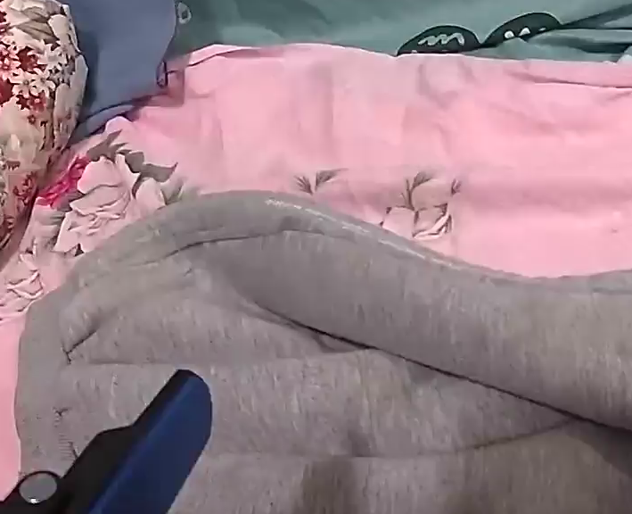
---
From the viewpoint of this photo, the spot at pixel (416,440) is 0.19 metres away.
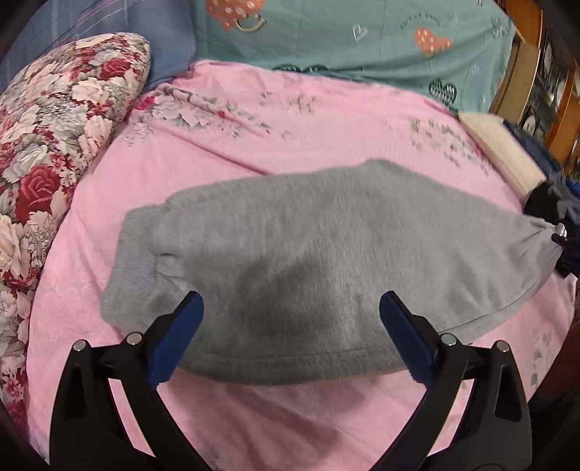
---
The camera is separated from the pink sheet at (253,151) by 0.28 metres.
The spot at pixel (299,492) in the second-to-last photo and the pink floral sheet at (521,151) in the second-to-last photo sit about 0.25 metres from each other.
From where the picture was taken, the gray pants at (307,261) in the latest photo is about 0.16 metres away.
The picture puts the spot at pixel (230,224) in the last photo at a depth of 0.15 metres.
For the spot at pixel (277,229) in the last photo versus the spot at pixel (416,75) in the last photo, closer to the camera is the spot at pixel (277,229) in the last photo.
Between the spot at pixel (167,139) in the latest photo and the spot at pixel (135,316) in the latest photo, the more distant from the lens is the spot at pixel (167,139) in the latest photo.
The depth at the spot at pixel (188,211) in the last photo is 0.15 metres.
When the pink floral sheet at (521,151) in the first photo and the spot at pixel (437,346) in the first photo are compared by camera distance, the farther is the pink floral sheet at (521,151) in the first photo.
